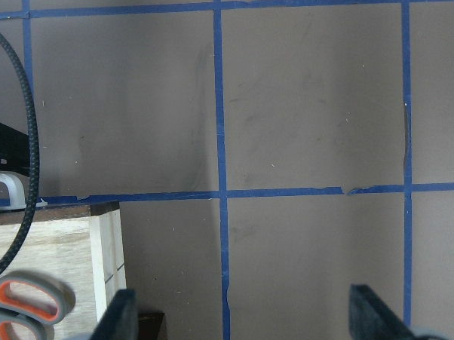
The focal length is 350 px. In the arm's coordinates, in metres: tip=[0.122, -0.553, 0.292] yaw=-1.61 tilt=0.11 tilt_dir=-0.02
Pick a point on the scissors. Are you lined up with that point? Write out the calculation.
Scissors: at (2, 308)
Spot straight below the gripper: (226, 213)
Offset right in the picture ≈ -0.220 m
Offset up in the picture ≈ -0.075 m
Picture right, in the arm's axes = (cos(yaw), sin(yaw)) = (cos(-1.61), sin(-1.61)) = (-0.039, -0.999)
Picture up, in the arm's axes = (-sin(yaw), cos(yaw)) = (0.999, -0.039)
Move = offset right × picture right + offset up × picture up = -0.220 × (-0.039, -0.999) + (-0.075) × (0.999, -0.039) = (-0.066, 0.223) m
Target = tip + move = (0.122, -0.553) + (-0.066, 0.223) = (0.056, -0.330) m
Length of the move = √((-0.066)² + 0.223²) = 0.233 m
Lined up (within 0.02 m)? 0.233 ≥ 0.02, so no
